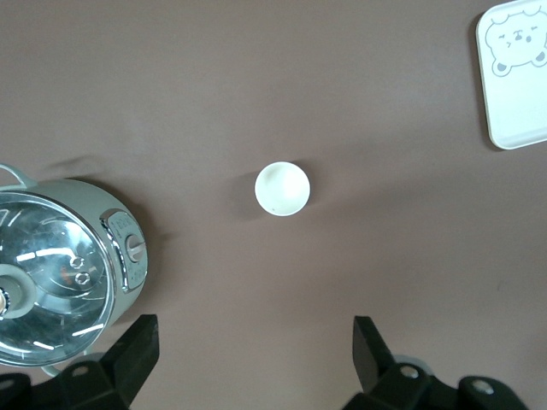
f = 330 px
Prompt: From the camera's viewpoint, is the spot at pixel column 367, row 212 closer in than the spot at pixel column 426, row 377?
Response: No.

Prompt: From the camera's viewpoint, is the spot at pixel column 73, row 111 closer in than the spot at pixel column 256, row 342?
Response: Yes.

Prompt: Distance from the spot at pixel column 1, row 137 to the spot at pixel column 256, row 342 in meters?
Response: 0.543 metres.

